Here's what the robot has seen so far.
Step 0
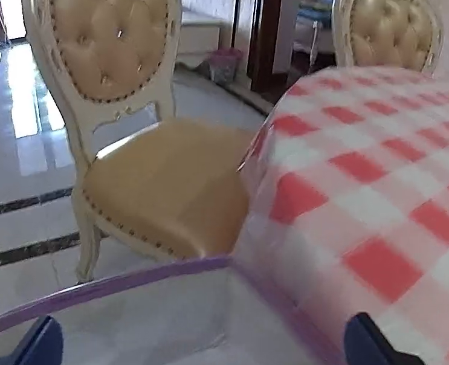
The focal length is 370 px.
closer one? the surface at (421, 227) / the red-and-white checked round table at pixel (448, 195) When the surface at (421, 227) and the red-and-white checked round table at pixel (448, 195) are compared by distance to the camera, the closer is the surface at (421, 227).
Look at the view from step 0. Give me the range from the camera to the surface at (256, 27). The surface at (256, 27) sits 2.662 metres from the camera.
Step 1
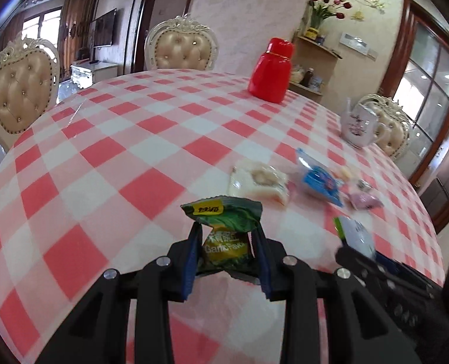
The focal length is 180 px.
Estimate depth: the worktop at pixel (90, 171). The estimated depth of the worktop at pixel (90, 171) from the camera is 0.182 metres.
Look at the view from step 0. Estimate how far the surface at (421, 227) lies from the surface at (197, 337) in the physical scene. The distance of the surface at (197, 337) from the surface at (421, 227) is about 0.235 metres.
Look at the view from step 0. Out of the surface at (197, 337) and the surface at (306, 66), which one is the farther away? Between the surface at (306, 66) and the surface at (197, 337), the one that lies farther from the camera is the surface at (306, 66).
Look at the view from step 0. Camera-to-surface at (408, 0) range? In camera coordinates, the surface at (408, 0) has a depth of 1.255 metres.
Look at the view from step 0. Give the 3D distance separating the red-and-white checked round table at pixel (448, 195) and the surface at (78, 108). A straight line from the red-and-white checked round table at pixel (448, 195) to the surface at (78, 108) would be 0.795 metres long.
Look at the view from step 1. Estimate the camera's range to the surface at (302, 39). The camera depth at the surface at (302, 39) is 0.887 metres.
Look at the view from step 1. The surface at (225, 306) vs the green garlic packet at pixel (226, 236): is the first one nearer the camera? no
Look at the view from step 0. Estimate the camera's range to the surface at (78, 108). Along the camera's viewing axis, the surface at (78, 108) is 0.847 metres out.
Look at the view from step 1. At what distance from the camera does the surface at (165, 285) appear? From where the picture was taken, the surface at (165, 285) is about 0.067 metres away.
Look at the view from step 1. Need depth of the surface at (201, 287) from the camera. From the lens, the surface at (201, 287) is about 0.128 metres away.
